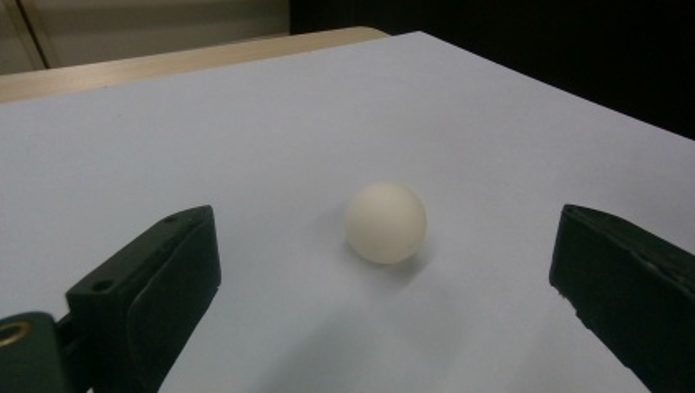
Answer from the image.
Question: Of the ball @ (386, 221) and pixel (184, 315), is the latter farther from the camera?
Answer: no

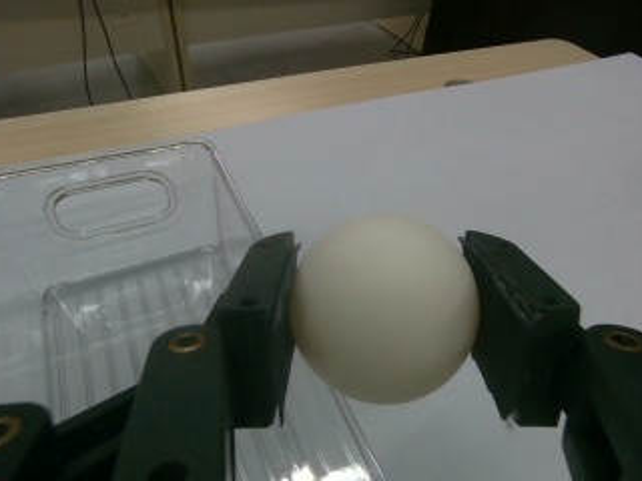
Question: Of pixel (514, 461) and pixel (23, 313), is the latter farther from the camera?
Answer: yes

